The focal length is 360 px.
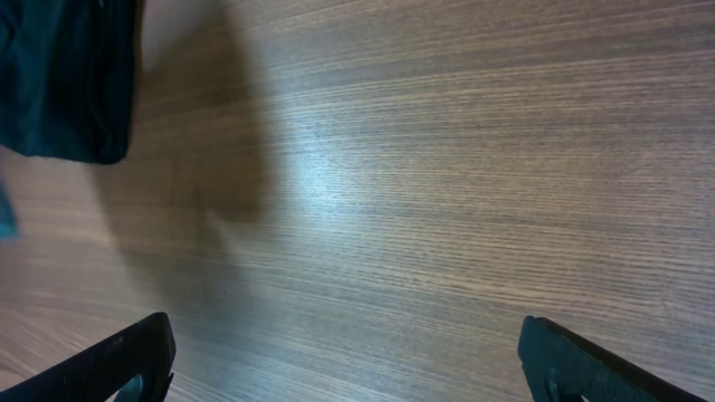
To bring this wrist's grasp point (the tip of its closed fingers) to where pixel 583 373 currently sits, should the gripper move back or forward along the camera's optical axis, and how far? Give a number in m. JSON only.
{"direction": "back", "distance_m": 0.024}

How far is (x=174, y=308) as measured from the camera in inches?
14.59

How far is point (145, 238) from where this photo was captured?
392 millimetres

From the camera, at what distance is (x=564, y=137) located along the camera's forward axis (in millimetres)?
219

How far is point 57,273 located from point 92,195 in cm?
12.8

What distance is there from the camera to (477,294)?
0.240m

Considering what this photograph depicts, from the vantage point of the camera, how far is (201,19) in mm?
358

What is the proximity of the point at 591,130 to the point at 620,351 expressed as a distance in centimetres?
12.9

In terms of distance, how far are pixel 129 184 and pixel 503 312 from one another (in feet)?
1.315

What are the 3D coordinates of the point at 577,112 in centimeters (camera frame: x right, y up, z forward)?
(13.4, 5.3, 21.6)

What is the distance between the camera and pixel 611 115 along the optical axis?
20.8cm

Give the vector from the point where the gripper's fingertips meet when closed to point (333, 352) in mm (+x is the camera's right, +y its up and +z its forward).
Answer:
(-16, -86, 193)

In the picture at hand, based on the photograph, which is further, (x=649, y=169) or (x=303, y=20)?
(x=303, y=20)

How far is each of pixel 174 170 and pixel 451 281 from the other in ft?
0.965

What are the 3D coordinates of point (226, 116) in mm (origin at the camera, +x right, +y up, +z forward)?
(-121, 78, 341)

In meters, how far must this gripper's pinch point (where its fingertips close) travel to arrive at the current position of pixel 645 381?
0.060

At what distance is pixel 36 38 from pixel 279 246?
42.7 centimetres

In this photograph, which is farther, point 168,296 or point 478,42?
point 168,296

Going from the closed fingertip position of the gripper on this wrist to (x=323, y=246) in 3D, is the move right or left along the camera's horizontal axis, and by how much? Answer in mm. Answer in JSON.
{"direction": "left", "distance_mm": 24}

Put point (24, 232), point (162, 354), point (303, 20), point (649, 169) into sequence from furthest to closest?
point (24, 232)
point (303, 20)
point (649, 169)
point (162, 354)

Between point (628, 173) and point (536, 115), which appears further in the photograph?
point (536, 115)

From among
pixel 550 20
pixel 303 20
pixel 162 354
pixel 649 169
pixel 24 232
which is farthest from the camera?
pixel 24 232

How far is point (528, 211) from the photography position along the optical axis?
0.227 m

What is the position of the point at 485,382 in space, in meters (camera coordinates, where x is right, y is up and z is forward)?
(0.086, -0.120, 0.237)

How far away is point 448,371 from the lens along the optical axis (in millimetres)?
248

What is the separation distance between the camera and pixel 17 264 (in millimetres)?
520

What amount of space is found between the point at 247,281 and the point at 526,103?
26.6cm
